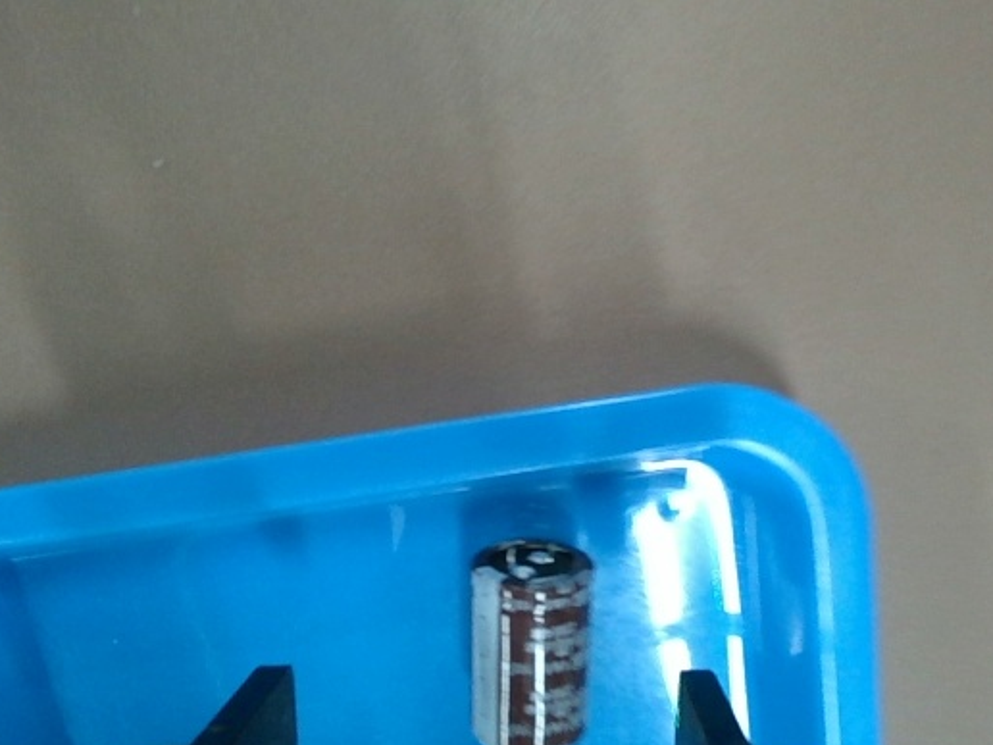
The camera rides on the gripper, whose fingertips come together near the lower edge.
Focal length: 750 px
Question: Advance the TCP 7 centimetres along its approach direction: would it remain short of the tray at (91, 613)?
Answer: No

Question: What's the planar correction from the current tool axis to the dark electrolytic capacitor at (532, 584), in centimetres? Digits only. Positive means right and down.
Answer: 1.0, -2.8

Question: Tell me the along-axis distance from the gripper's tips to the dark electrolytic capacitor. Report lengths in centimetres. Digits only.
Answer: 0.8

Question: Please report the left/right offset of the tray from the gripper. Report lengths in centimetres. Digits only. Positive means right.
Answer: -10.9

